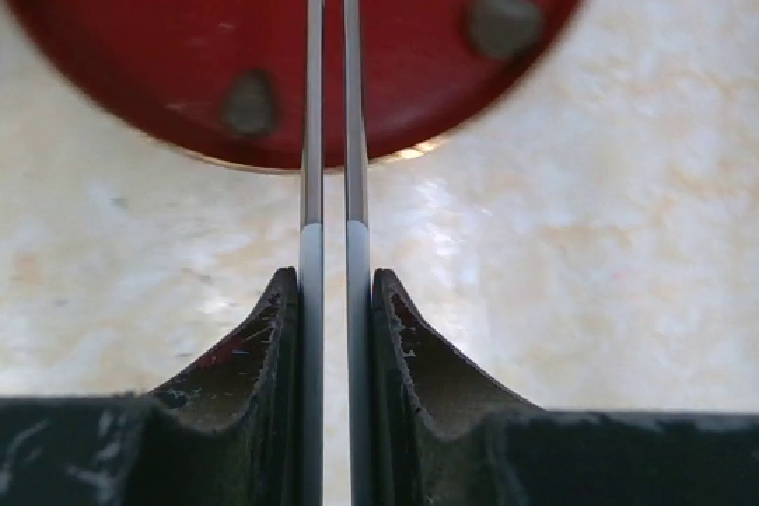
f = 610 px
[request] teleop check: sideways distance from claw to the red plate located at (171, 13)?
[reply] left 8.6 cm
[request] how far do the fingers have to go forward to get to the red plate located at (171, 13)
[reply] 17.5 cm
